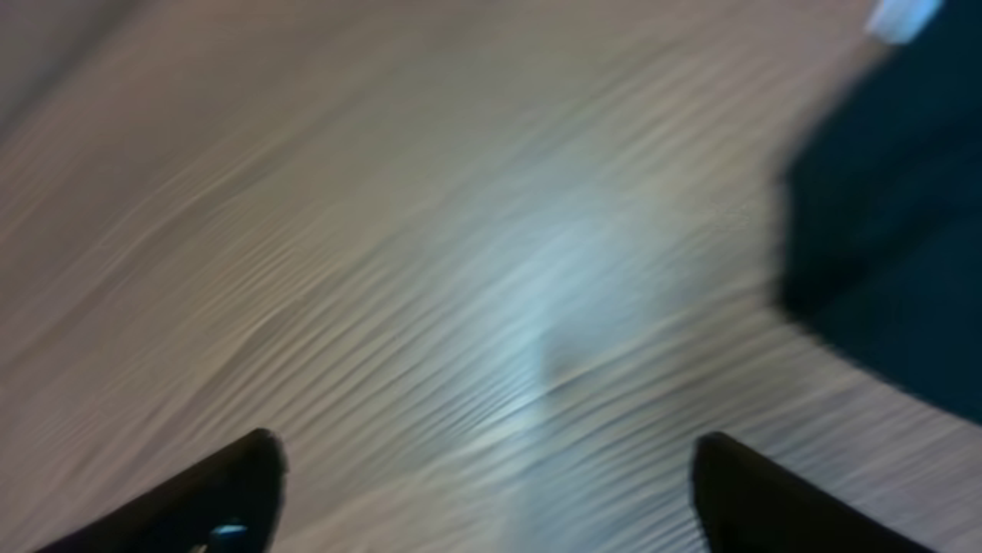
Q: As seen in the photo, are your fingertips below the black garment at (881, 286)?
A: yes
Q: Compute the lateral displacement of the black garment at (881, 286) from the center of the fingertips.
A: 17.8 cm right
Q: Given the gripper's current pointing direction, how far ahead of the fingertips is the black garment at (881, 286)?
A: 13.1 cm
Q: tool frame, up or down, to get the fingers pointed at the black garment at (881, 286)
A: down
